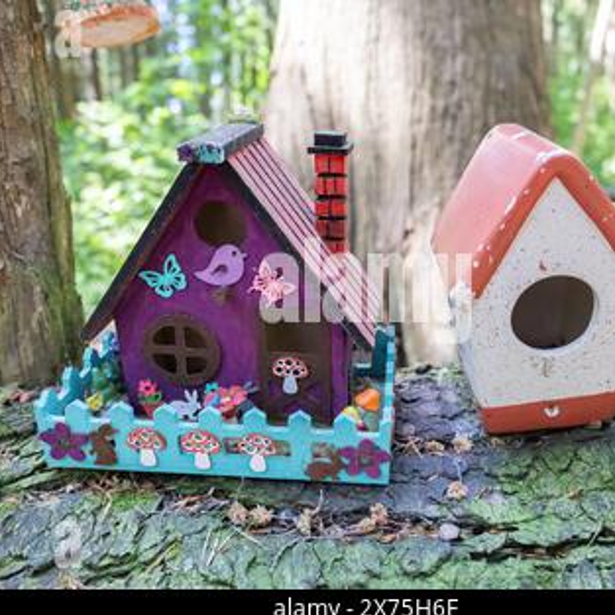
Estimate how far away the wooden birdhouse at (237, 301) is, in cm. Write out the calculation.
Edges: (237, 121), (237, 478)
Actual size ≈ 17.0 cm
Size in the image = 478 − 121 = 357 px
Focal length ≈ 790 px
Distance = focal length × actual size / size in the image = 790 × 17.0 / 357 = 37.6 cm
